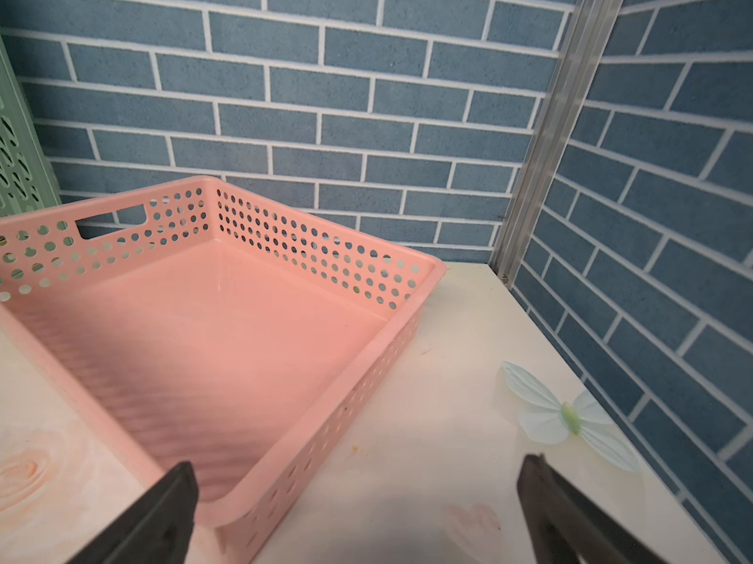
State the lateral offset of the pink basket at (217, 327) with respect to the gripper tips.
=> 13.2 centimeters left
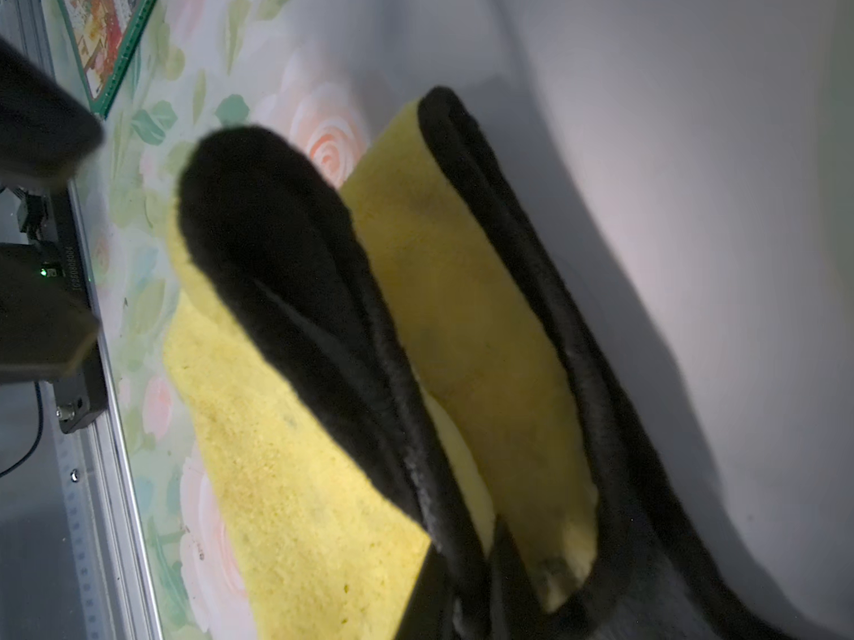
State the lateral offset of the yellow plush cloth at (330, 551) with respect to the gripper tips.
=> 4.8 centimeters left
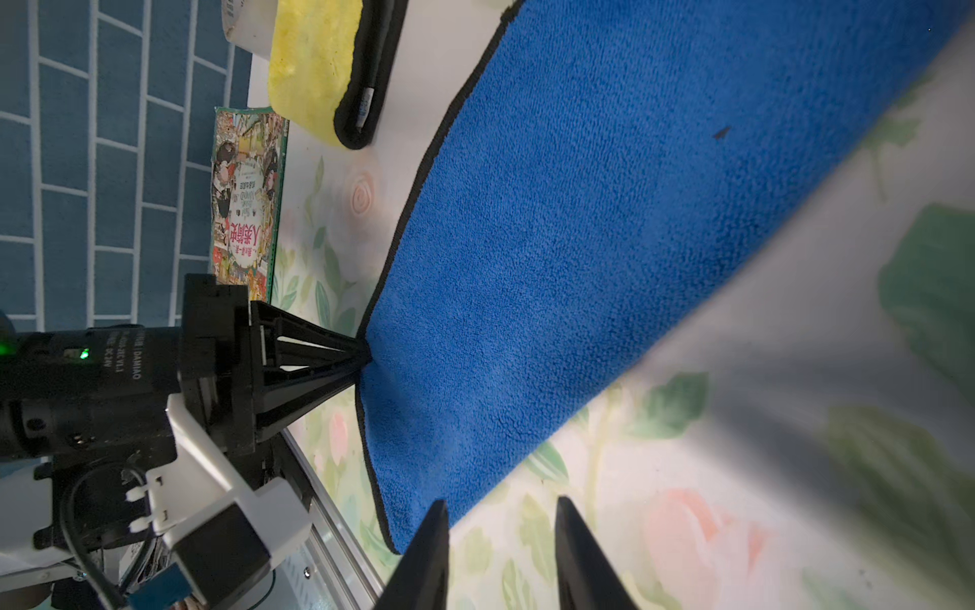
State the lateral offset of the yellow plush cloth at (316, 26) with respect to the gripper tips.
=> 14.6 centimeters left
